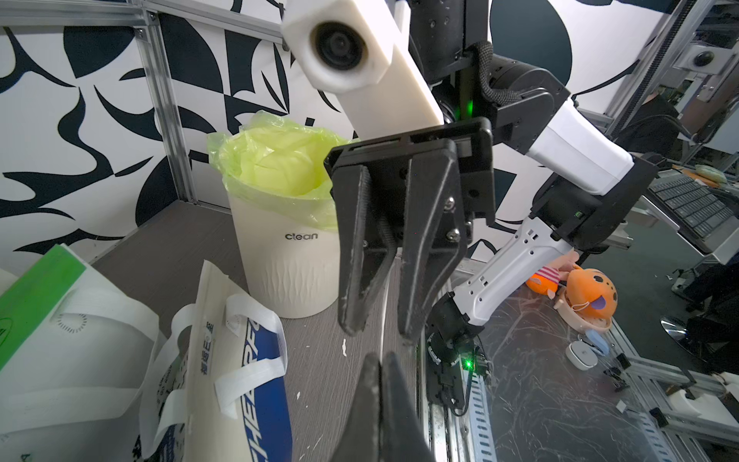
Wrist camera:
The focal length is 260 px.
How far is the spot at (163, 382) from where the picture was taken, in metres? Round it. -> 0.30 metres.
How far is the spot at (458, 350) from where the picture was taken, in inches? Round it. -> 18 inches.
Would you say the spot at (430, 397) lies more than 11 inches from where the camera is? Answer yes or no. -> Yes.
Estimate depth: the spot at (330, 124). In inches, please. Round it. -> 25 inches.
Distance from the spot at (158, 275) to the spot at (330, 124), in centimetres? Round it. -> 49 centimetres.
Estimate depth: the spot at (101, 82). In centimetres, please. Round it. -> 51 centimetres.
